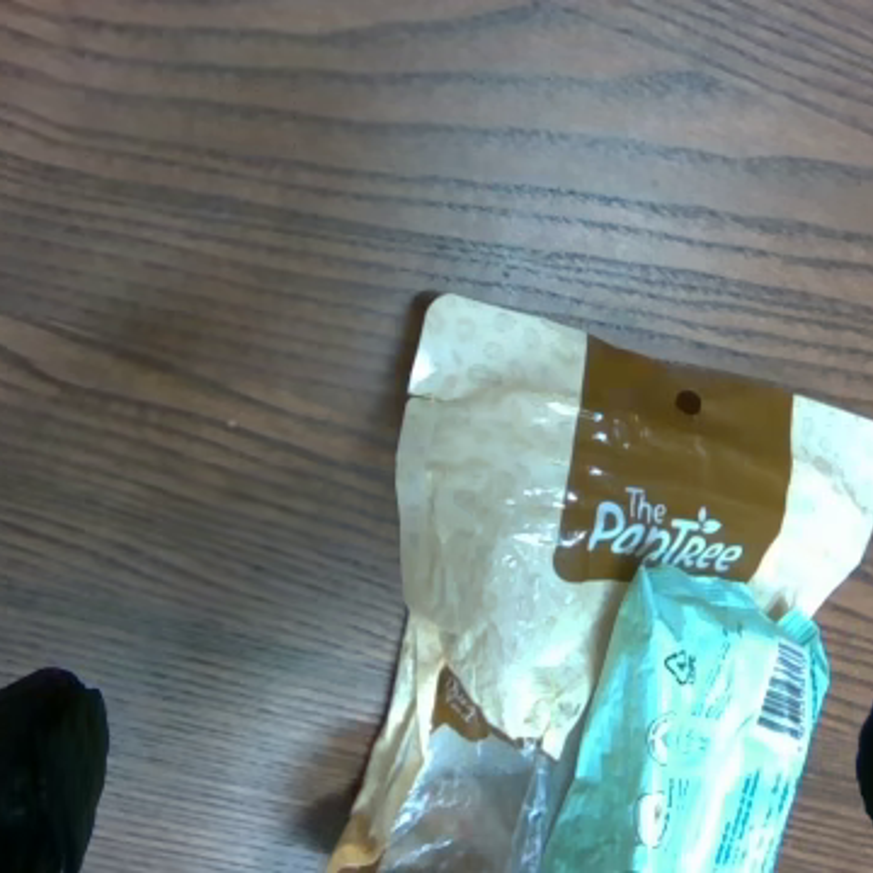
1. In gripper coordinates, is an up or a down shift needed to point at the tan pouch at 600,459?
Down.
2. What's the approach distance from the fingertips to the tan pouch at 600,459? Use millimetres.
Approximately 107 millimetres.
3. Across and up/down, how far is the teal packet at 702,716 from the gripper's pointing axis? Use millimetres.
Right 58 millimetres, down 79 millimetres.
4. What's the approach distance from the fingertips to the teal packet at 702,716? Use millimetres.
Approximately 78 millimetres.
